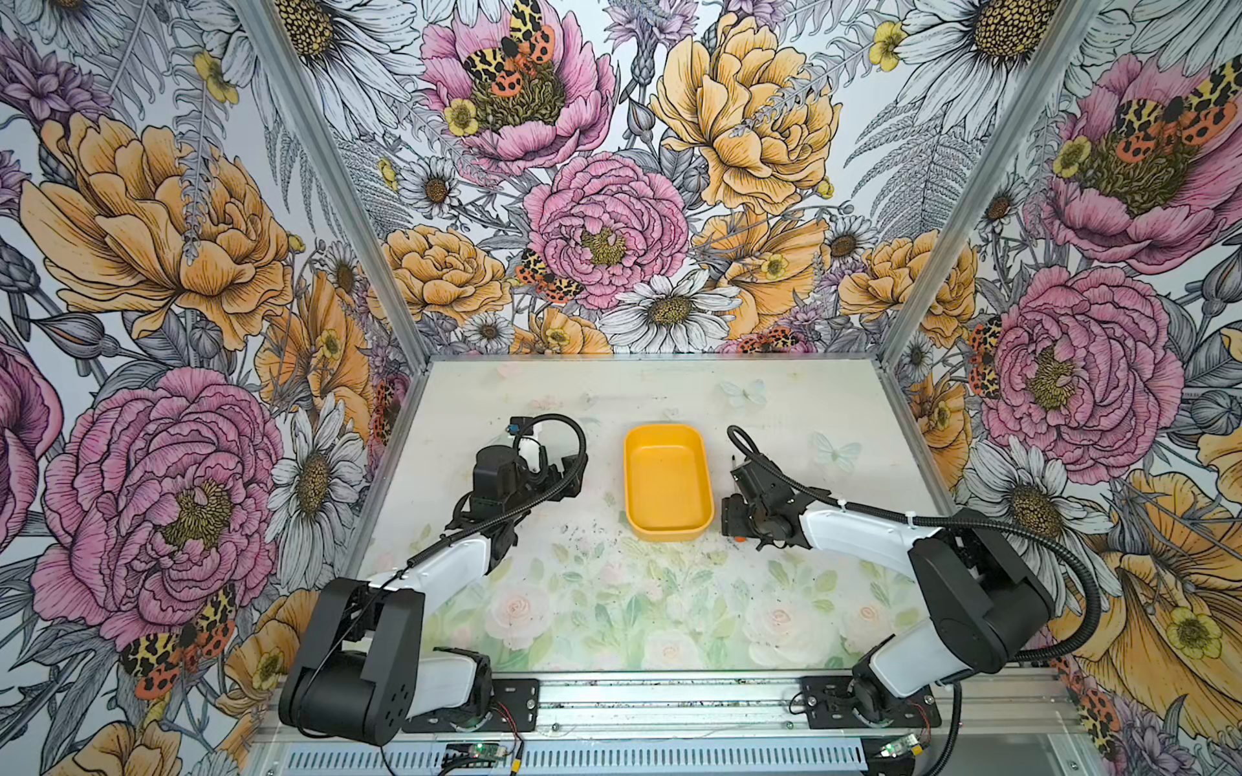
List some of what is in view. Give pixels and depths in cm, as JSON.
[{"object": "yellow plastic bin", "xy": [668, 491], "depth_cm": 99.6}, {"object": "aluminium front rail", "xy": [640, 705], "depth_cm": 76.9}]
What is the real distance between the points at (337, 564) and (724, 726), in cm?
75.0
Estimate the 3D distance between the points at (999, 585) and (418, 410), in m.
1.09
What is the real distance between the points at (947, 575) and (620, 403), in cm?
77.6
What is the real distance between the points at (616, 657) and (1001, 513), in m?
0.74
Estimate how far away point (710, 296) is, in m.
1.15
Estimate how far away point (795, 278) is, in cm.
110.1
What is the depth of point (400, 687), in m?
0.44
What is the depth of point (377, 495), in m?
1.04
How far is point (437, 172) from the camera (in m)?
0.92
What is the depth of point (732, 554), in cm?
91.4
